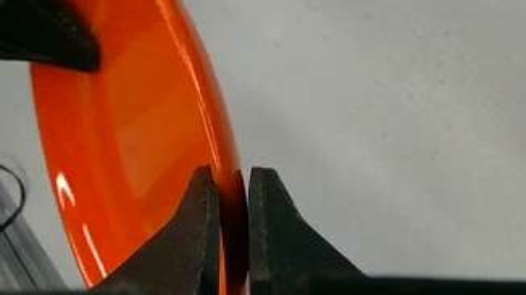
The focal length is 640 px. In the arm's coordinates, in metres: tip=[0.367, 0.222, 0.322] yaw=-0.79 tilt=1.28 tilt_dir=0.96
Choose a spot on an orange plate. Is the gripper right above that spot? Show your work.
Orange plate: at (128, 128)
Spot straight below the gripper: (491, 283)
Gap right in the image ≈ -0.065 m
Gap up in the image ≈ 0.034 m
Image right, in the arm's axes = (cos(yaw), sin(yaw)) = (cos(-0.79), sin(-0.79)) = (0.704, -0.710)
Image up, in the arm's axes = (-sin(yaw), cos(yaw)) = (0.710, 0.704)
Move = gap right · image right + gap up · image up = -0.065 · (0.704, -0.710) + 0.034 · (0.710, 0.704) = (-0.022, 0.070) m
Target = tip + move = (0.367, 0.222) + (-0.022, 0.070) = (0.345, 0.292) m
Distance to move = √((-0.022)² + 0.070²) = 0.073 m
Lined up (within 0.02 m)? 0.073 ≥ 0.02, so no
